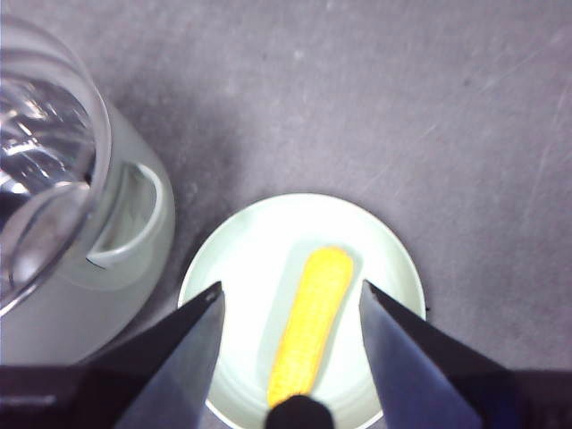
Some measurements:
Of point (x=294, y=411) and the plate near (x=393, y=259), which one is farther from the camera? Reply in plain English. It's the plate near (x=393, y=259).
Depth-wise, which is further back, point (x=458, y=354) or point (x=211, y=105)? Reply in plain English. Point (x=211, y=105).
Tell me: point (x=275, y=226) or point (x=317, y=307), which is nearer the camera? Reply in plain English. Point (x=317, y=307), by the look of it.
